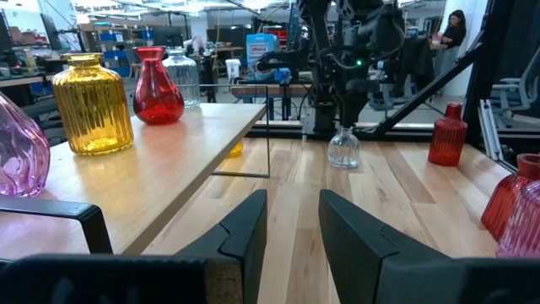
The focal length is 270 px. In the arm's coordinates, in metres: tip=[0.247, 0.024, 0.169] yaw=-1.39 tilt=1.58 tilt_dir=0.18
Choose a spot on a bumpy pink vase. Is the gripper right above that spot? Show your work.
Bumpy pink vase: at (25, 152)
Going straight down, the gripper lands: below the image
Gap right in the image ≈ -0.180 m
Gap up in the image ≈ 0.077 m
Image right, in the arm's axes = (cos(yaw), sin(yaw)) = (cos(-1.39), sin(-1.39)) = (0.180, -0.984)
Image up, in the arm's axes = (-sin(yaw), cos(yaw)) = (0.984, 0.180)
Move = gap right · image right + gap up · image up = -0.180 · (0.180, -0.984) + 0.077 · (0.984, 0.180) = (0.043, 0.191) m
Goal = tip + move = (0.247, 0.024) + (0.043, 0.191) = (0.290, 0.215) m
Distance to move = √(0.043² + 0.191²) = 0.196 m
Lined up (within 0.02 m)? 0.196 ≥ 0.02, so no
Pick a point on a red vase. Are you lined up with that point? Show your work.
Red vase: at (158, 100)
Going straight down, the gripper lands: below the image
Gap right in the image ≈ -0.164 m
Gap up in the image ≈ 0.269 m
Image right, in the arm's axes = (cos(yaw), sin(yaw)) = (cos(-1.39), sin(-1.39)) = (0.180, -0.984)
Image up, in the arm's axes = (-sin(yaw), cos(yaw)) = (0.984, 0.180)
Move = gap right · image right + gap up · image up = -0.164 · (0.180, -0.984) + 0.269 · (0.984, 0.180) = (0.235, 0.210) m
Goal = tip + move = (0.247, 0.024) + (0.235, 0.210) = (0.482, 0.234) m
Distance to move = √(0.235² + 0.210²) = 0.315 m
Lined up (within 0.02 m)? 0.315 ≥ 0.02, so no
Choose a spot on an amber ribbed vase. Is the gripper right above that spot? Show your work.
Amber ribbed vase: at (87, 85)
Going straight down, the gripper lands: below the image
Gap right in the image ≈ -0.178 m
Gap up in the image ≈ 0.155 m
Image right, in the arm's axes = (cos(yaw), sin(yaw)) = (cos(-1.39), sin(-1.39)) = (0.180, -0.984)
Image up, in the arm's axes = (-sin(yaw), cos(yaw)) = (0.984, 0.180)
Move = gap right · image right + gap up · image up = -0.178 · (0.180, -0.984) + 0.155 · (0.984, 0.180) = (0.120, 0.203) m
Goal = tip + move = (0.247, 0.024) + (0.120, 0.203) = (0.367, 0.227) m
Distance to move = √(0.120² + 0.203²) = 0.236 m
Lined up (within 0.02 m)? 0.236 ≥ 0.02, so no
